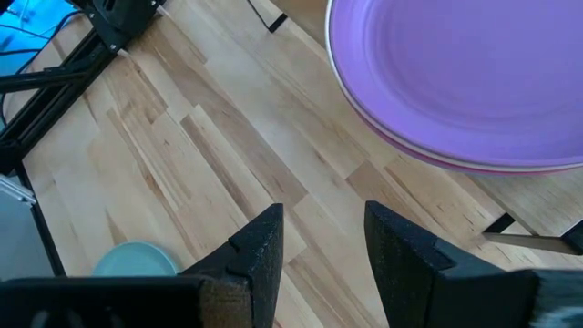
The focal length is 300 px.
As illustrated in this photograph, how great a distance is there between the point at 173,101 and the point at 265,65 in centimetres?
17.0

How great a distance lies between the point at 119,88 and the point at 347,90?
518 mm

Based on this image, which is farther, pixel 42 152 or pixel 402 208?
pixel 42 152

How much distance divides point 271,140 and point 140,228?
9.89 inches

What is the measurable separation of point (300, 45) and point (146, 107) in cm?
28.5

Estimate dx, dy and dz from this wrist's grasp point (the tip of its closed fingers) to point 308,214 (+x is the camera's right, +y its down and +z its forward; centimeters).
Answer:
(0.4, 4.6, 26.8)

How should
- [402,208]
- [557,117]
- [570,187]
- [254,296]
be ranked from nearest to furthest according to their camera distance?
[254,296]
[557,117]
[570,187]
[402,208]

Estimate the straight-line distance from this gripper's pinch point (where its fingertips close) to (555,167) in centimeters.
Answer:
10.7

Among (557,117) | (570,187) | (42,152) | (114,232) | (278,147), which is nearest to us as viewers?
(557,117)

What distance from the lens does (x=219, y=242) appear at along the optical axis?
16.16 inches

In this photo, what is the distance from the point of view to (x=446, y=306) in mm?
57

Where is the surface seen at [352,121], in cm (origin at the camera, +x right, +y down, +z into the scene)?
(7.1, -5.5, 38.2)

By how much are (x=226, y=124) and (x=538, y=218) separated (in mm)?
380

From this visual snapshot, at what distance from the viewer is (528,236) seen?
19.2 cm

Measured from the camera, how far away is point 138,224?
0.463m

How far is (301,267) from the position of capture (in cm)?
36.7

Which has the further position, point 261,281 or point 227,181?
point 227,181

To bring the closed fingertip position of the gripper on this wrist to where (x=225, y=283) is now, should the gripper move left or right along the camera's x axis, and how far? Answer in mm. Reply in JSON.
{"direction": "left", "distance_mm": 21}

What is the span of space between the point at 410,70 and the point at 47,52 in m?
0.779

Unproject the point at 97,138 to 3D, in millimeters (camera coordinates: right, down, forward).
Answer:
(-361, -46, 531)

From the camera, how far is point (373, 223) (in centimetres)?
9.3

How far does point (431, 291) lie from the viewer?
0.062m

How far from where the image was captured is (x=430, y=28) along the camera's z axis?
0.630ft

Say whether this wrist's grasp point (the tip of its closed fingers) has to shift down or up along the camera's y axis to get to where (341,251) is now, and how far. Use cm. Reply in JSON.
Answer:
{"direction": "down", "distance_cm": 8.6}

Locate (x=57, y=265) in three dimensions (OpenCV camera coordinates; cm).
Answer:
(-41.3, 17.5, 50.4)

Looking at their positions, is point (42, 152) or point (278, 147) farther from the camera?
point (42, 152)

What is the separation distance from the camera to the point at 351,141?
1.239ft
